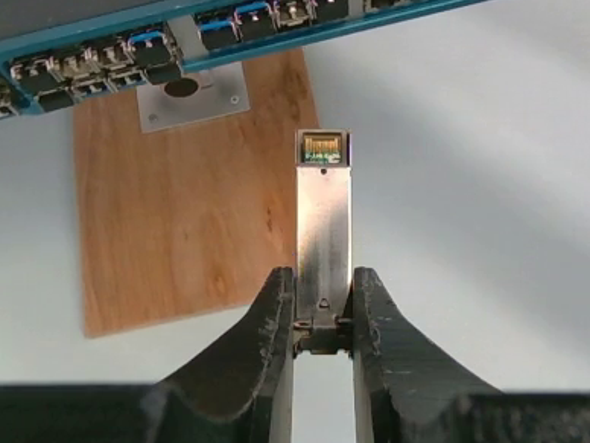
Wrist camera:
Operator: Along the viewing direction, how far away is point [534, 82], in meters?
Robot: roughly 0.527 m
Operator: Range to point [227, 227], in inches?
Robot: roughly 19.6 in
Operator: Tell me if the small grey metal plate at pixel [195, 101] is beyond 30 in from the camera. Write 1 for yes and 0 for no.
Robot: 0
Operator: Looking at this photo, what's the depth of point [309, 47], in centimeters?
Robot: roughly 55.6 cm
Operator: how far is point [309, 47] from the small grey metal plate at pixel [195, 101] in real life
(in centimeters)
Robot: roughly 11.8 cm
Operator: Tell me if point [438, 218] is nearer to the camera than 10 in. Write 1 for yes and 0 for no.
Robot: 0
